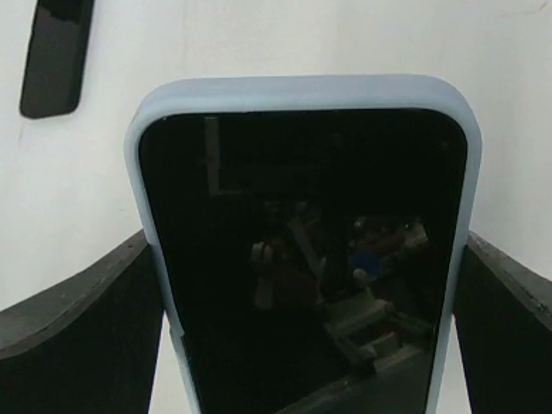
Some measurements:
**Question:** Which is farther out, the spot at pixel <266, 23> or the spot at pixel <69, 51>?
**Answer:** The spot at pixel <69, 51>.

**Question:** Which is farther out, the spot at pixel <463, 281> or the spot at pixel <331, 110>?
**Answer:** The spot at pixel <463, 281>.

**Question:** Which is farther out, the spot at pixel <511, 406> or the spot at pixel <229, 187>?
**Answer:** The spot at pixel <229, 187>.

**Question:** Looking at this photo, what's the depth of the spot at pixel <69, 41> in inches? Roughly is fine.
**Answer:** Approximately 22 inches.

